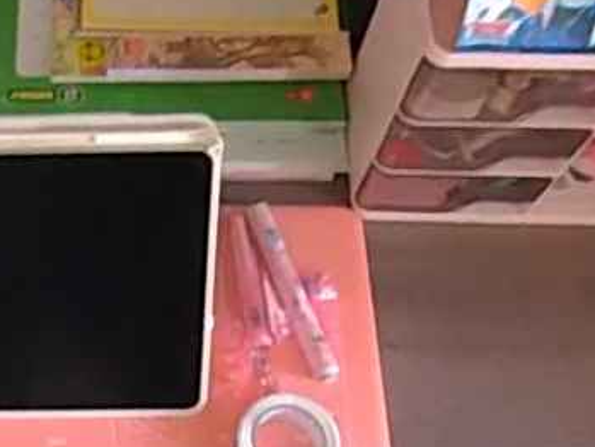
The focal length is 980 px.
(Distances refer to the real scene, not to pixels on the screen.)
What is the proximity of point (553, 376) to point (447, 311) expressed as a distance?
78 mm

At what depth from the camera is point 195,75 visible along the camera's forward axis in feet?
2.256

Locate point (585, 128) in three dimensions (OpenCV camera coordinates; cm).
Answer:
(15.8, -5.4, 62.7)

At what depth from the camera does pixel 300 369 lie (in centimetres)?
64.0

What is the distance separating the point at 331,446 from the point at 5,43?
0.360 metres

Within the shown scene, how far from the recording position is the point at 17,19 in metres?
0.702

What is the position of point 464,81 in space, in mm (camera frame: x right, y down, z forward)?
(88, -79, 595)

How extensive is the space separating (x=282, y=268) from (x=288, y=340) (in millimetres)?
50

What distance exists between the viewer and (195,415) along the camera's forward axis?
61.8 centimetres

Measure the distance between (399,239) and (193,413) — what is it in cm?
18.8

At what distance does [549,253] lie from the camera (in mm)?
723

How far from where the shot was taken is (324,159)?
717 millimetres

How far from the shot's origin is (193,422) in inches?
24.25

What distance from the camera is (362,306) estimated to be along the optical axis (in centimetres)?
67.7

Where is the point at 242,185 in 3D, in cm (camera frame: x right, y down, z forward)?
(-4.0, -2.7, 70.6)

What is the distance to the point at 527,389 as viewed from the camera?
701 millimetres
